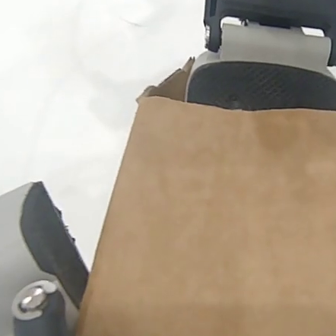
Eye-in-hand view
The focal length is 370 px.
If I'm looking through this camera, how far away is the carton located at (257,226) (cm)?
Around 9.0 cm
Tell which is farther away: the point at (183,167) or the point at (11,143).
The point at (11,143)
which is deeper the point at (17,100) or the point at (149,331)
The point at (17,100)
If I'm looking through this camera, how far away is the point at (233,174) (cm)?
Around 10.2 cm
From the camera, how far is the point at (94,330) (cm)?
Around 8.2 cm
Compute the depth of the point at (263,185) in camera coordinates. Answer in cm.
Around 9.8 cm
